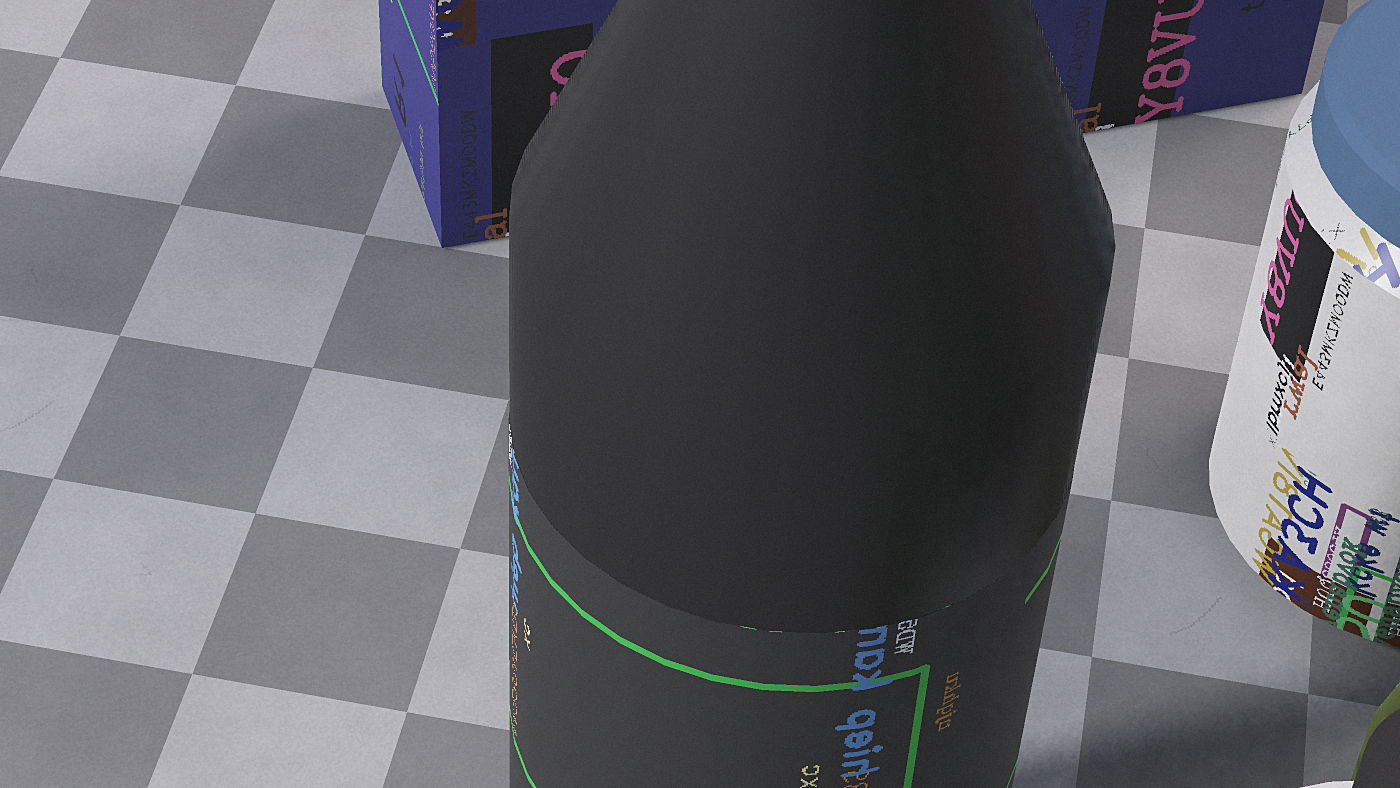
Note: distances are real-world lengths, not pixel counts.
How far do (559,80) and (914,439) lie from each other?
0.277m

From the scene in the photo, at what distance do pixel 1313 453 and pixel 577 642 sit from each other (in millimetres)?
200

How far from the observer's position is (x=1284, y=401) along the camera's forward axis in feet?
1.802

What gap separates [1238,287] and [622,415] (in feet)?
1.020

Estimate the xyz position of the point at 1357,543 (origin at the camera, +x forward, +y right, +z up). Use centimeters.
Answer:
(55.2, 12.1, -2.8)

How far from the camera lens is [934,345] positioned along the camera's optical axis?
0.348 metres

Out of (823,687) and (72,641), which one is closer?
(823,687)

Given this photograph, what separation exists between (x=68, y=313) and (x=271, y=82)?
0.083 metres

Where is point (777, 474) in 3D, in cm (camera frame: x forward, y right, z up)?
(35.5, 0.9, -1.0)

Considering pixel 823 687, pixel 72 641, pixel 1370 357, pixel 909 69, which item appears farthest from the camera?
pixel 72 641

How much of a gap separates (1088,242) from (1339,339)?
0.177 m

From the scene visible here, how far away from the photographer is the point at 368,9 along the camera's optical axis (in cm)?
69.5

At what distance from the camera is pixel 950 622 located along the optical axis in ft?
1.254

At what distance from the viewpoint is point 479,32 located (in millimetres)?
600

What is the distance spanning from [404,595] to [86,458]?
7.3 centimetres

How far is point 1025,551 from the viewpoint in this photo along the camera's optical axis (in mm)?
385

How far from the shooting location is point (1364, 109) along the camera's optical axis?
1.690 ft

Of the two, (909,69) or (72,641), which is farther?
(72,641)

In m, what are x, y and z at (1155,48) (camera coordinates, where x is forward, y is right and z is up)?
(0.662, 0.101, 0.076)

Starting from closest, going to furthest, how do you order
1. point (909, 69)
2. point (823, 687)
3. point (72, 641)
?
point (909, 69) < point (823, 687) < point (72, 641)

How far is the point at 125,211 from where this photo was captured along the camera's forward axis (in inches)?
25.33

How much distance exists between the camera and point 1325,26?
2.316 ft
